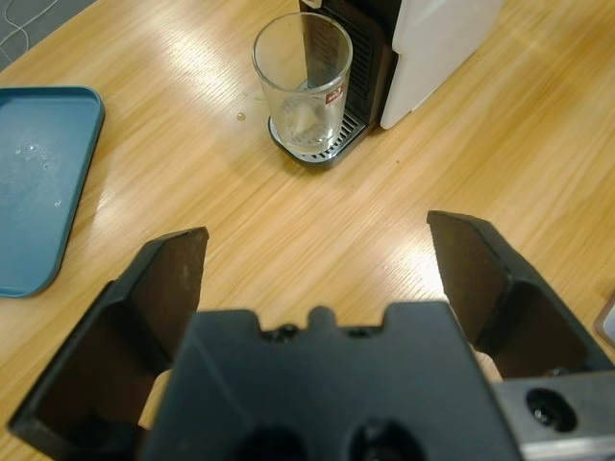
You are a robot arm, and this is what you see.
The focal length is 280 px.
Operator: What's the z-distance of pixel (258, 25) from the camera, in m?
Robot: Roughly 0.350 m from the viewpoint.
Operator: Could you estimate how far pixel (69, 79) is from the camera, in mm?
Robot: About 335 mm.
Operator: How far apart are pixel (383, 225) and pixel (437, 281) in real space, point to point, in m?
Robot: Around 0.075 m.
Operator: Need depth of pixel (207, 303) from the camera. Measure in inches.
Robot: Roughly 10.7 in.
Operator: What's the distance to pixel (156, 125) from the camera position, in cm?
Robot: Estimated at 31.8 cm.
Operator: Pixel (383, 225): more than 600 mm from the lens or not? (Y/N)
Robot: N.
